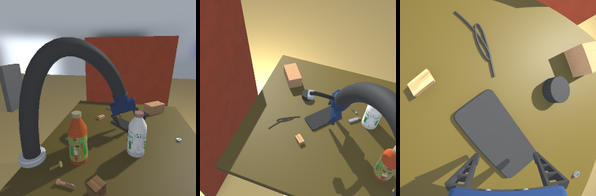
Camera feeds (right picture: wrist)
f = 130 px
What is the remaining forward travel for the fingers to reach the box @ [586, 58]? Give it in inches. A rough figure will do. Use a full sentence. Along the tool axis, the box @ [586, 58] sits beyond the tool tip by 2 inches.
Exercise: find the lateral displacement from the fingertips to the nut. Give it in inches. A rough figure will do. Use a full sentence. In the left-right direction, the nut is displaced from the claw by 7 inches to the right.
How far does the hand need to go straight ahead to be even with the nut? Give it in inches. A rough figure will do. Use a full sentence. In the gripper's forward direction, the gap from the tips to the nut measures 2 inches.
